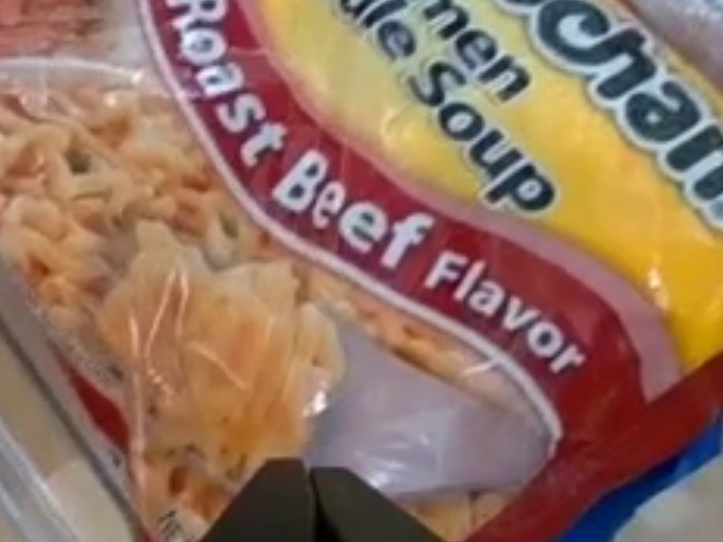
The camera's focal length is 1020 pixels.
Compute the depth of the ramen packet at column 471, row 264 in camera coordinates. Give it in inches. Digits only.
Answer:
5.7
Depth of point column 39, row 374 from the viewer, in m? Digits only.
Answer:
0.235
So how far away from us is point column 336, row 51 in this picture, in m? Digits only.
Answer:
0.152
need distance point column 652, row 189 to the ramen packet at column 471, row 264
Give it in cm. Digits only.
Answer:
2.8
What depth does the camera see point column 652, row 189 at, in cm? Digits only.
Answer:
15.0
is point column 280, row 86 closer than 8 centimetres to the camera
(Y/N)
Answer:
N
